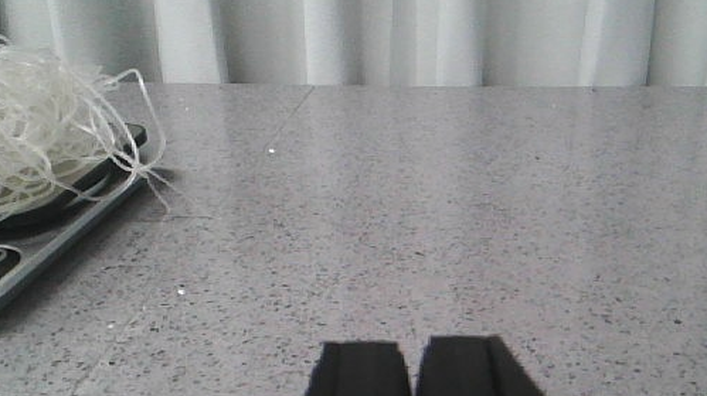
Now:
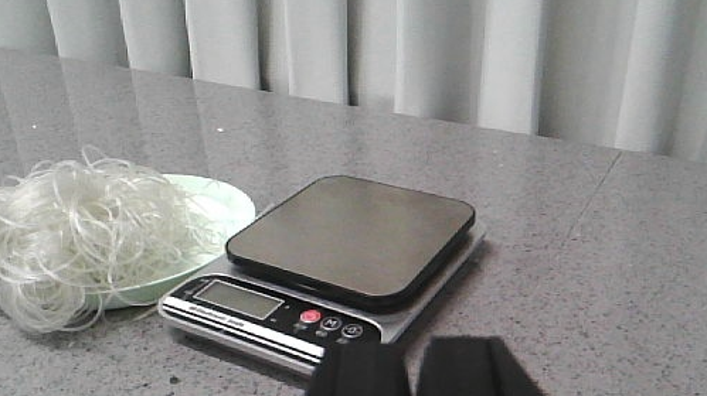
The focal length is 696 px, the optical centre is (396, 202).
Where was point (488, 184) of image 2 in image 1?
[172, 124]
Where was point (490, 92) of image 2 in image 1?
[169, 45]
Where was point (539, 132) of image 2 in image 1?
[230, 82]
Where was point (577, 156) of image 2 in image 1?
[269, 93]
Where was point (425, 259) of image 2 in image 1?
[79, 173]
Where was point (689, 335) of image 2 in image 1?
[384, 208]
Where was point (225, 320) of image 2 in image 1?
out of view
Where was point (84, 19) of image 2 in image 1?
out of view
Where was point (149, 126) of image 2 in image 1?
out of view
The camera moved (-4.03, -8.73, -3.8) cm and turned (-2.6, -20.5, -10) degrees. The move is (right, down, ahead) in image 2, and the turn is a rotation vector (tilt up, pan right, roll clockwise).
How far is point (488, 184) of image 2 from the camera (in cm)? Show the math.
In image 1: (172, 124)
Lens distortion: small
Corrected for the turn = (172, 124) rotated by (2.6, 20.5, 10) degrees = (445, 81)
Disparity in y = 81 - 184 = -103 px
Pixels from centre = 81 - 202 = -121 px
Depth = (focal length × move down - pixels from centre × move ahead) / disparity = (696 × (-8.73) - (-121) × (-3.8)) / (-103) = (-6076.08 - 459.8) / (-103) = -6535.88 / (-103) = 63.5 cm
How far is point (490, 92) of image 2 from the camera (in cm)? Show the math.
In image 1: (169, 45)
Lens distortion: small
Corrected for the turn = (169, 45) rotated by (2.6, 20.5, 10) degrees = (455, 4)
Disparity in y = 4 - 92 = -88 px
Pixels from centre = 4 - 202 = -198 px
Depth = (focal length × move down - pixels from centre × move ahead) / disparity = (696 × (-8.73) - (-198) × (-3.8)) / (-88) = (-6076.08 - 752.4) / (-88) = -6828.48 / (-88) = 77.6 cm
